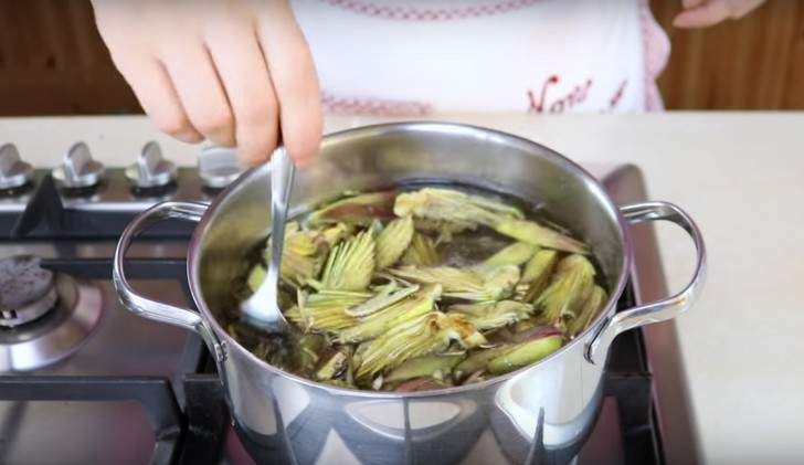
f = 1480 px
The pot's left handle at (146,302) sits 765 mm from the camera.
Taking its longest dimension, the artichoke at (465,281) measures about 73 mm.
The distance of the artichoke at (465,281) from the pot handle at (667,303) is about 148 mm.
